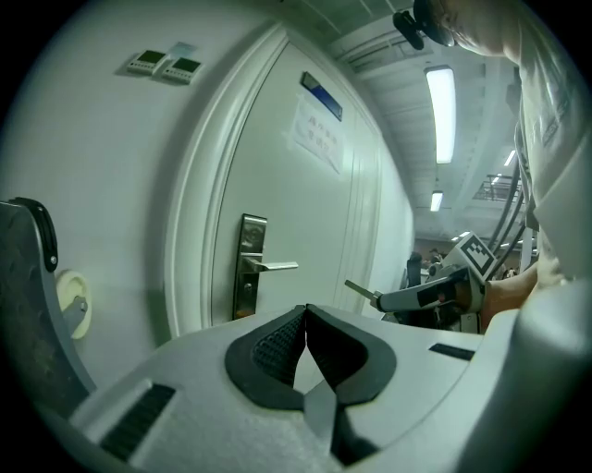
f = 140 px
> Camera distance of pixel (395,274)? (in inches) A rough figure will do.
Pixel (395,274) sits about 75 inches away.
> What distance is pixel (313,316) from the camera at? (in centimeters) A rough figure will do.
Its depth is about 9 centimeters.
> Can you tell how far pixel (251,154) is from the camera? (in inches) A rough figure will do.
Pixel (251,154) sits about 13 inches away.
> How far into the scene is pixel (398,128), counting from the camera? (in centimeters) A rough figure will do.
Pixel (398,128) sits about 125 centimeters away.
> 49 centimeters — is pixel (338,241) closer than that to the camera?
No.
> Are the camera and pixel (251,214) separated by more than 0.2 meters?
Yes.
